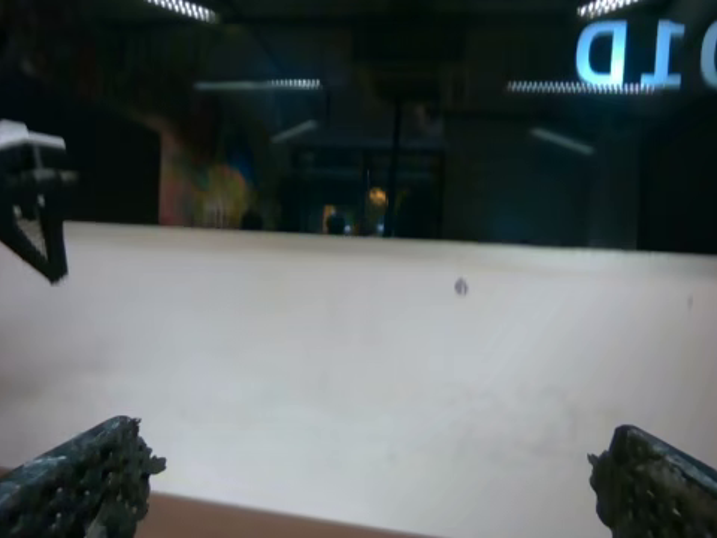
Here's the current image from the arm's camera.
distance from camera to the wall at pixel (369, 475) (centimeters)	65.8
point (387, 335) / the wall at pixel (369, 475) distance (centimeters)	19.3
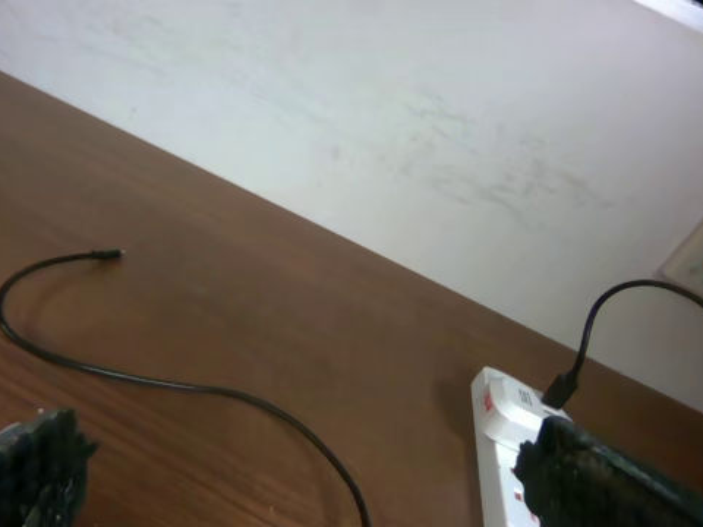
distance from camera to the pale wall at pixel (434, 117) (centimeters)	57.4
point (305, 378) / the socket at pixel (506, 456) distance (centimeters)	16.2
